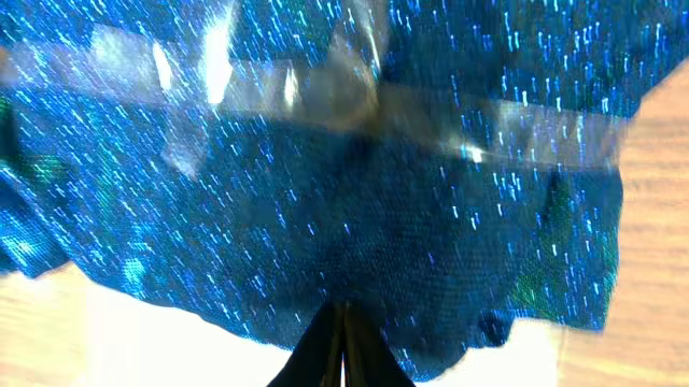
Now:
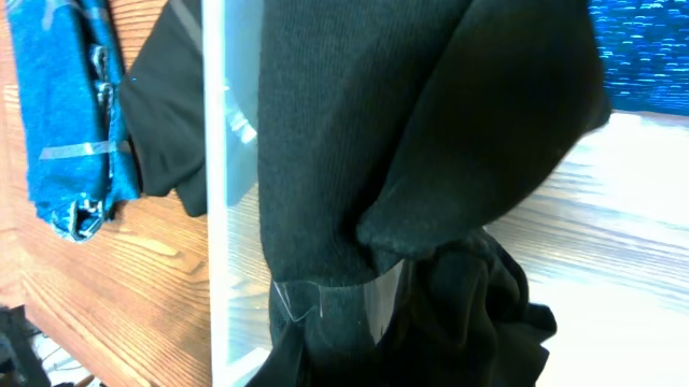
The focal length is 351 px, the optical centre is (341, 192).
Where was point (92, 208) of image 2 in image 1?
out of view
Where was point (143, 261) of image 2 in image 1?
out of view
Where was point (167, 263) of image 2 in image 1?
out of view
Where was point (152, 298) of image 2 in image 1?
out of view
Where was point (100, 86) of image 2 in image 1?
out of view
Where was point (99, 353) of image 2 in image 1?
out of view
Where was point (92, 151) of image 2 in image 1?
out of view
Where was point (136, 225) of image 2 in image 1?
out of view
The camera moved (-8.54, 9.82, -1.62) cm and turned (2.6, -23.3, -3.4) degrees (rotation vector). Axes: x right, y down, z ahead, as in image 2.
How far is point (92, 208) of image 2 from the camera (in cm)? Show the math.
In image 1: out of view, so can't triangulate
Estimated depth ≈ 38.9 cm
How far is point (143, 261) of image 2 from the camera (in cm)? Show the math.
In image 1: out of view, so can't triangulate
Estimated depth ≈ 42.6 cm
